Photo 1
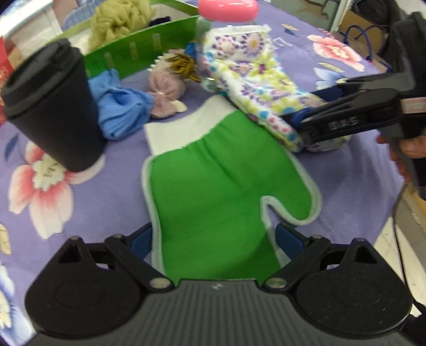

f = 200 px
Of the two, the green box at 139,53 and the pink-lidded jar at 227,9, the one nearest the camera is the pink-lidded jar.
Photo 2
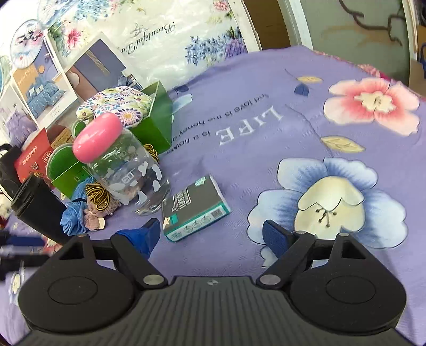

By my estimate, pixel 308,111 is 0.247 m from the camera.
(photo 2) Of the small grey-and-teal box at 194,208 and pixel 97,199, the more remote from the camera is pixel 97,199.
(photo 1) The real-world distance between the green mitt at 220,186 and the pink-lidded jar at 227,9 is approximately 0.168 m.
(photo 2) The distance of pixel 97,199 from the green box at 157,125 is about 0.144 m.
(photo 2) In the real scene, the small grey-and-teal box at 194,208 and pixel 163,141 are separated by 0.168 m, point to point.
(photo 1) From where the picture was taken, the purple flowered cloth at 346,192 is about 0.172 m away.
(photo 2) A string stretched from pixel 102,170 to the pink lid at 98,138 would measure 0.038 m.
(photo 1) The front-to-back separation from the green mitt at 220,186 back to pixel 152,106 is 0.030 m.
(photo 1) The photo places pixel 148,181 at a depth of 0.158 m.
